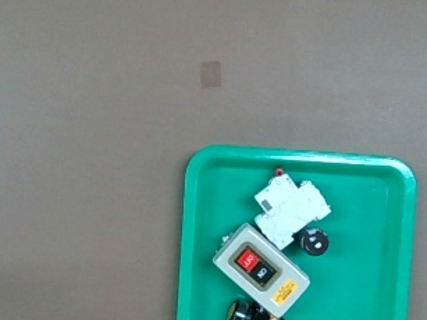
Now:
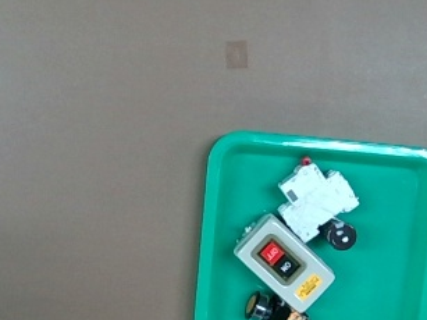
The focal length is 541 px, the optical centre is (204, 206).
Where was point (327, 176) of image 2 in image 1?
[299, 185]
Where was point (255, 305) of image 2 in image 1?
[234, 312]
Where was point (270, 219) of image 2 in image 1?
[246, 227]
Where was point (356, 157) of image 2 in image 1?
[327, 168]
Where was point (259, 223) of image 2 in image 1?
[236, 232]
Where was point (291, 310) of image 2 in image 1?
[270, 316]
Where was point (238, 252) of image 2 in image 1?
[216, 260]
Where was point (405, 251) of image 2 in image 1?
[378, 256]
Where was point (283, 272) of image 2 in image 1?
[259, 278]
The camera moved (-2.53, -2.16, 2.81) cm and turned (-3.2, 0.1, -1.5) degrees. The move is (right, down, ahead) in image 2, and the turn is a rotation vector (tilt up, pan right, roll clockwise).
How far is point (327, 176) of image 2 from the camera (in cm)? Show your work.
Same point in image 1: (299, 185)
Lens distortion: small
Corrected for the turn = (299, 185) rotated by (3.2, -0.1, 1.5) degrees = (299, 157)
Shift in x = 299 - 327 = -28 px
Pixels from centre = 299 - 204 = 95 px
Depth = (focal length * move right - pixels from centre * move ahead) / shift = (541 * (-2.53) - 95 * 2.81) / (-28) = (-1368.73 - 266.95) / (-28) = -1635.68 / (-28) = 58.4 cm
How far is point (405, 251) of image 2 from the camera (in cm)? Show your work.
Same point in image 1: (378, 256)
Lens distortion: small
Corrected for the turn = (378, 256) rotated by (3.2, -0.1, 1.5) degrees = (375, 230)
Shift in x = 375 - 405 = -30 px
Pixels from centre = 375 - 204 = 171 px
Depth = (focal length * move right - pixels from centre * move ahead) / shift = (541 * (-2.53) - 171 * 2.81) / (-30) = (-1368.73 - 480.51) / (-30) = -1849.24 / (-30) = 61.6 cm
